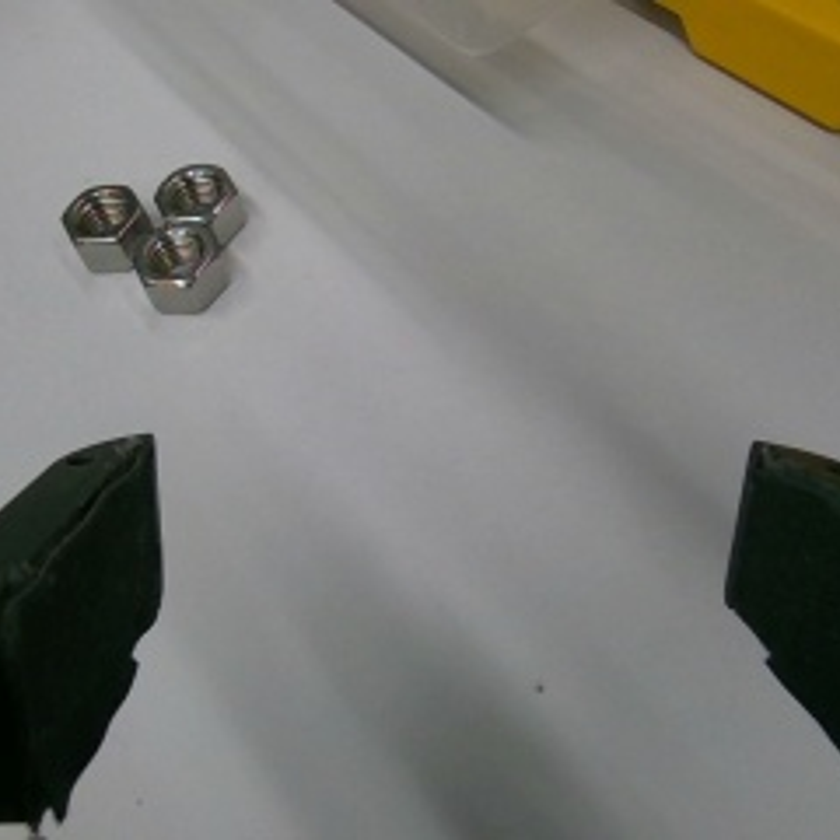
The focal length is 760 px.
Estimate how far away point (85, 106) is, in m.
0.245
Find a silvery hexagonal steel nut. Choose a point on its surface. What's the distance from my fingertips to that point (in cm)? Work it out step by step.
Where the fingertips would meet: at (430, 464), depth ~ 11.2 cm
Silvery hexagonal steel nut: at (183, 271), depth ~ 19.8 cm
Forward = object depth - fingertip depth = 19.8 - 11.2 = 8.6 cm
Right of the fingertips ~ -5.7 cm
Down from the fingertips ~ -4.5 cm
Distance = sqrt(forward**2 + right**2 + down**2) = sqrt(8.6**2 + (-5.7)**2 + (-4.5)**2) = 11.3 cm
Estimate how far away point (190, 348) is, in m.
0.193
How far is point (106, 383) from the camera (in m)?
0.191
